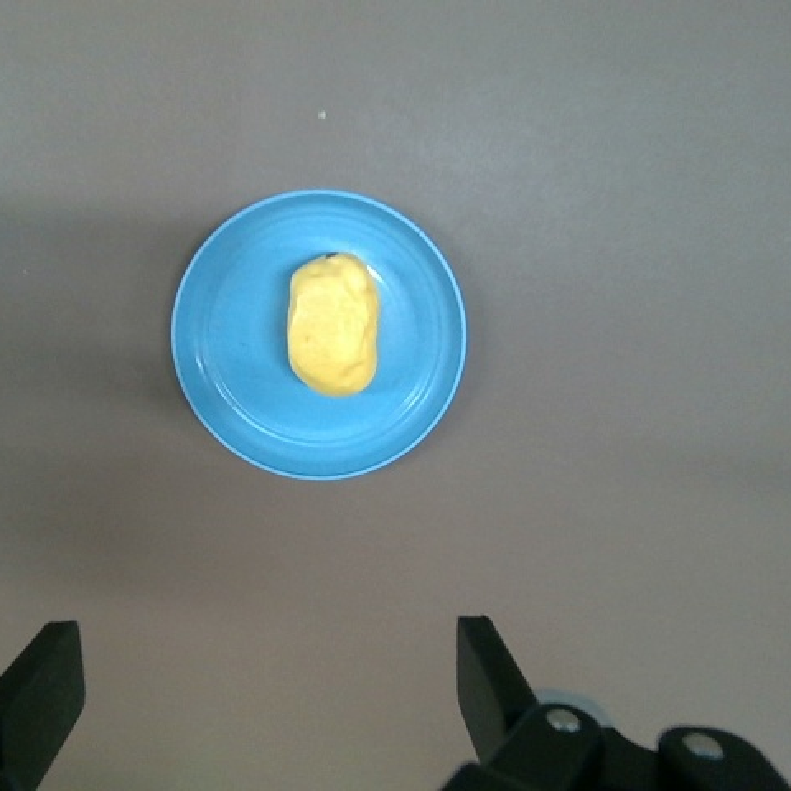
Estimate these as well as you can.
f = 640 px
> Report the distance the plate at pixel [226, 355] lies ahead of the fingertips along the gripper's heading. I need it in cm. Round it. Reply in plain English.
About 29 centimeters along the axis.
> how much do we translate the arm in the plane normal to the approach direction to target the plate
I need it in cm. Round it. Reply in plain English.
Move 5 centimeters to the left and 6 centimeters up to align with the plate.
